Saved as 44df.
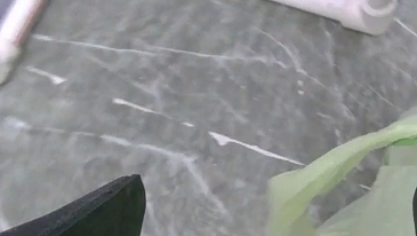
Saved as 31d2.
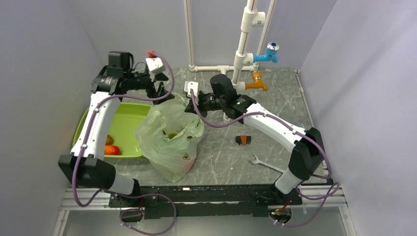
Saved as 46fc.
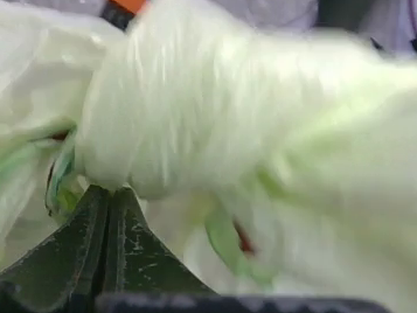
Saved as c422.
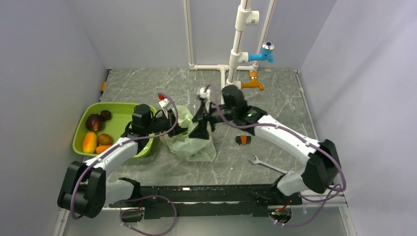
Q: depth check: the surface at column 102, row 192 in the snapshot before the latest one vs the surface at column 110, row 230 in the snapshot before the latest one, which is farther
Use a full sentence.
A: In terms of distance to the camera, between the surface at column 102, row 192 in the snapshot before the latest one and the surface at column 110, row 230 in the snapshot before the latest one the larger belongs to the surface at column 102, row 192 in the snapshot before the latest one.
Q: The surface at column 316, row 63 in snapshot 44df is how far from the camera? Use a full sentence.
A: From the look of it, the surface at column 316, row 63 in snapshot 44df is 49.6 centimeters from the camera.
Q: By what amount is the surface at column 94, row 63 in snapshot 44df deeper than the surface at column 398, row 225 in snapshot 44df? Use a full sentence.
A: Taking the surface at column 398, row 225 in snapshot 44df as the reference, the surface at column 94, row 63 in snapshot 44df is farther away by 36.6 centimeters.
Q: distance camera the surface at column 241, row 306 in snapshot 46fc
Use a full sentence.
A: The distance from the camera to the surface at column 241, row 306 in snapshot 46fc is 3.5 centimeters.
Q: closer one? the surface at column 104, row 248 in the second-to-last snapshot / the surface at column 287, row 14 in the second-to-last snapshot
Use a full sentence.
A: Weighing the surface at column 104, row 248 in the second-to-last snapshot against the surface at column 287, row 14 in the second-to-last snapshot for camera distance, the nearer is the surface at column 104, row 248 in the second-to-last snapshot.
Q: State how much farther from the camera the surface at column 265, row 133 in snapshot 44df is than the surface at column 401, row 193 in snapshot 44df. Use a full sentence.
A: The camera's distance to the surface at column 265, row 133 in snapshot 44df is greater than its distance to the surface at column 401, row 193 in snapshot 44df by 28.5 centimeters.
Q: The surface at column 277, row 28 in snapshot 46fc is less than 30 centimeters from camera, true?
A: No
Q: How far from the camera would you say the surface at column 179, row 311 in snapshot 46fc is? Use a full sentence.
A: The depth of the surface at column 179, row 311 in snapshot 46fc is 3.4 centimeters.
